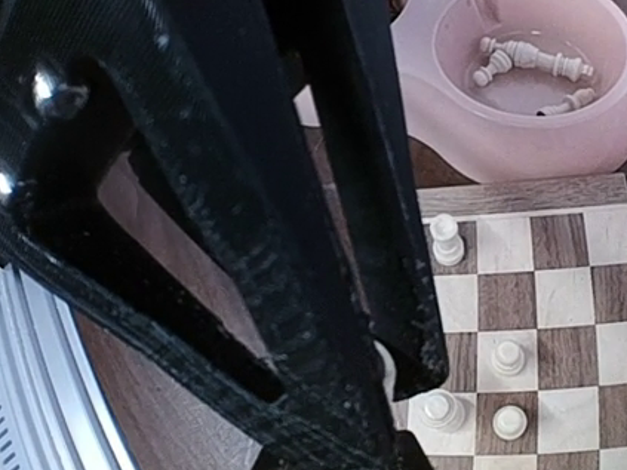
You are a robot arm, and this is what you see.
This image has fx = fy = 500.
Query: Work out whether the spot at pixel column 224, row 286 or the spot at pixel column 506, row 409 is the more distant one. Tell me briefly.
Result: The spot at pixel column 224, row 286 sits farther back.
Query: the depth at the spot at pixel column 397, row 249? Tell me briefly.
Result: Its depth is about 7.7 centimetres.
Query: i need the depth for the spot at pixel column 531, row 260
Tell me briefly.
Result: 24.2 centimetres from the camera.
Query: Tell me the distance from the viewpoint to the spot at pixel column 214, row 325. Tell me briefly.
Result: I'd estimate 7.2 centimetres.
